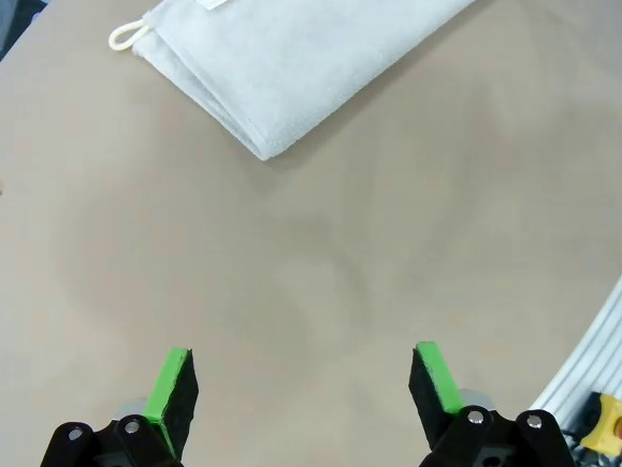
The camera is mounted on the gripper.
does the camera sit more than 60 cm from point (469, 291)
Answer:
no
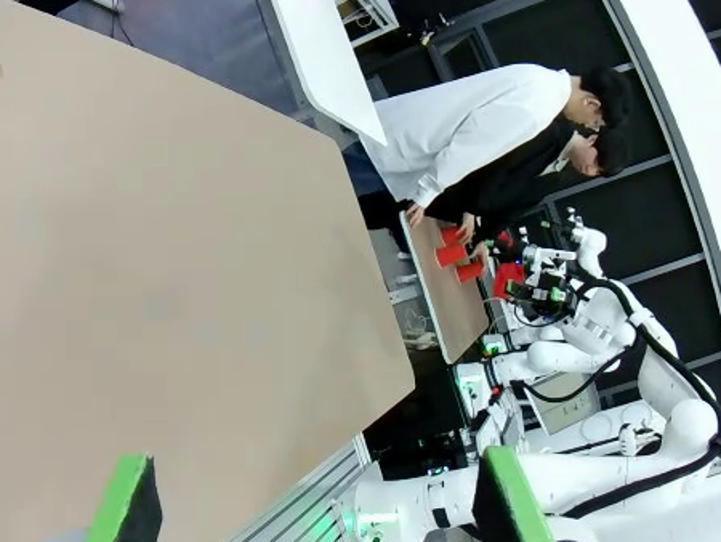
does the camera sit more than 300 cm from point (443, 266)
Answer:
no
